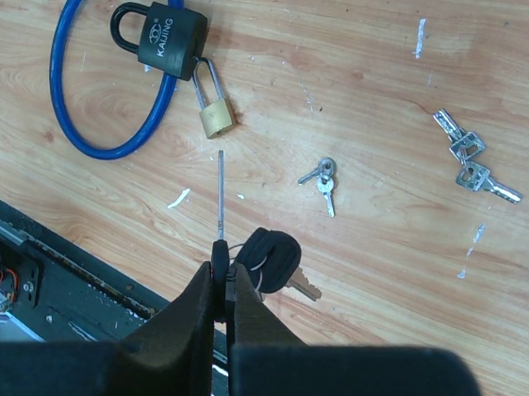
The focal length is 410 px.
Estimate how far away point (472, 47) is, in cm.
26.9
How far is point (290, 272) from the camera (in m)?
0.174
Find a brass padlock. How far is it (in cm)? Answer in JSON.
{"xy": [219, 121], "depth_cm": 35.8}
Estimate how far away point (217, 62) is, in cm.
36.5
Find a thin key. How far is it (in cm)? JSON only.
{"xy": [469, 146], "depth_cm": 27.6}
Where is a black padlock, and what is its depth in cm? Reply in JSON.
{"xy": [169, 48], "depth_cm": 34.6}
